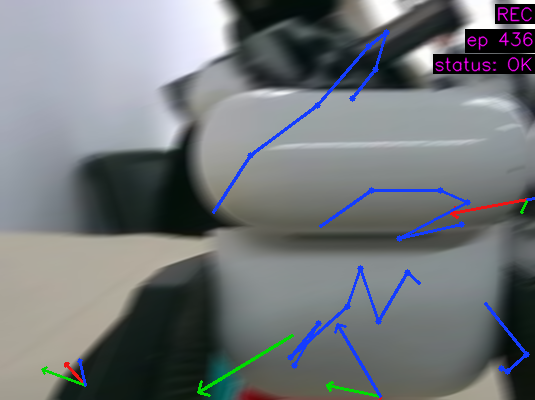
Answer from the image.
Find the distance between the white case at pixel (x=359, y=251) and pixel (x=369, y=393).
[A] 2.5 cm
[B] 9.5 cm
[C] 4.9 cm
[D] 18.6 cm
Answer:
A
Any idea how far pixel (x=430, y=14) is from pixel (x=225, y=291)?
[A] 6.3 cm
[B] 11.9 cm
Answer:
B
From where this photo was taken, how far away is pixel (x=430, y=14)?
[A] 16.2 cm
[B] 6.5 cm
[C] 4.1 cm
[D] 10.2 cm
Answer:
A
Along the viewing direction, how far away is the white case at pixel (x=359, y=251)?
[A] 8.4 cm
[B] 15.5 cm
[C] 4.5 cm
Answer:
A
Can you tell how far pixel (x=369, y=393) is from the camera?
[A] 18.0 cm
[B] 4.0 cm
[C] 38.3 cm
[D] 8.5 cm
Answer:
D
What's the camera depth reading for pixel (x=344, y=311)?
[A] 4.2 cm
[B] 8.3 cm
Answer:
B
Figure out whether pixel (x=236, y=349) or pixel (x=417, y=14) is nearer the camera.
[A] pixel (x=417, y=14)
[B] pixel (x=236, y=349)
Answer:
B
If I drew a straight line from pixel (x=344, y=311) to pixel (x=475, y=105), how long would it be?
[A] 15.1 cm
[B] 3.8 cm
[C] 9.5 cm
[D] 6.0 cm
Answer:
B
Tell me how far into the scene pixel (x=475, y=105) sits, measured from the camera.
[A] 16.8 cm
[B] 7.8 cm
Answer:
B
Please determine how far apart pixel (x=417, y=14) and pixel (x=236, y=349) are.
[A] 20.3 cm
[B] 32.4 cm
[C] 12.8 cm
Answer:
C
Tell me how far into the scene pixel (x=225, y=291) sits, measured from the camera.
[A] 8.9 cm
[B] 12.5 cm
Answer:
A
